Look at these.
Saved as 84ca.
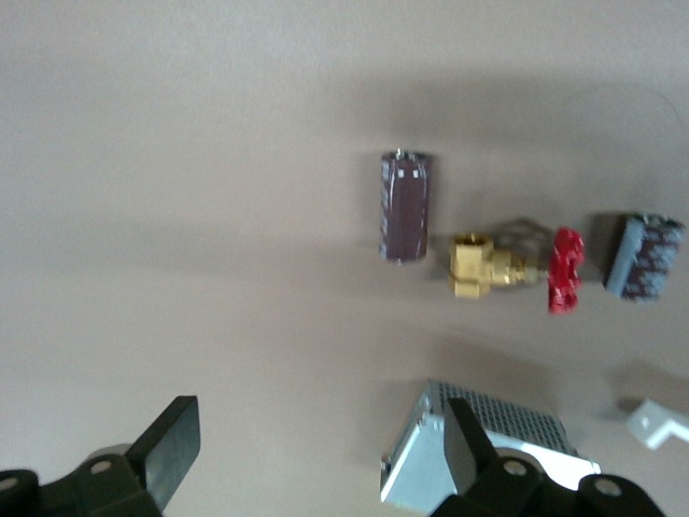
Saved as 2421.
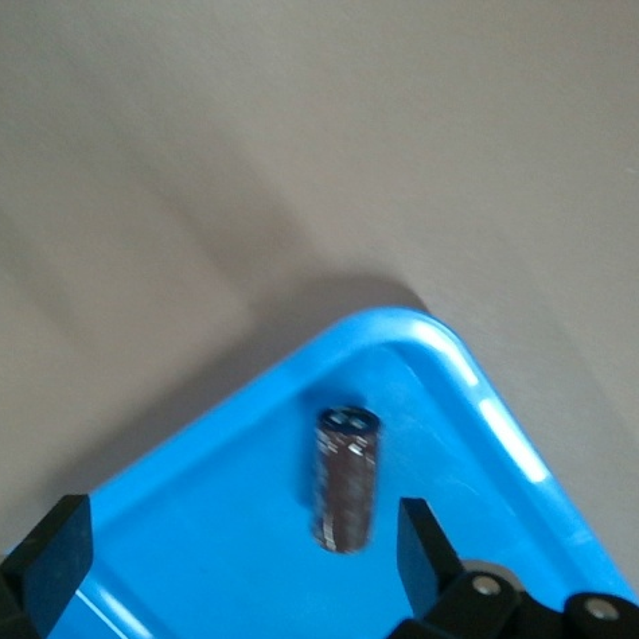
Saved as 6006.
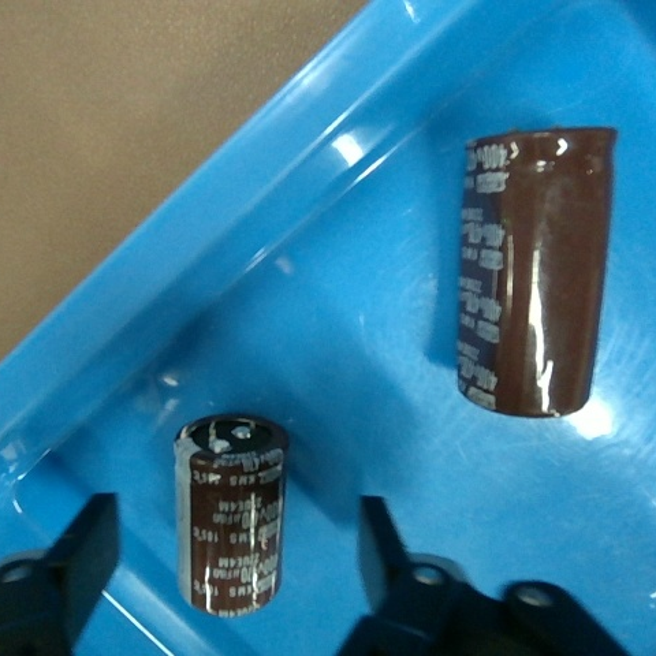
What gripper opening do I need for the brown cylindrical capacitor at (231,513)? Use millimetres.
27
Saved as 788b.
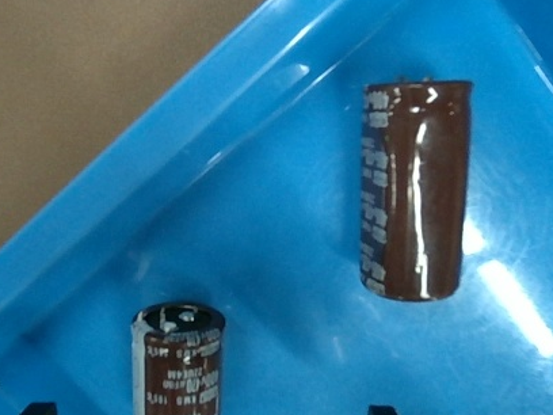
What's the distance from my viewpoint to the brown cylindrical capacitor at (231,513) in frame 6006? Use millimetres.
129
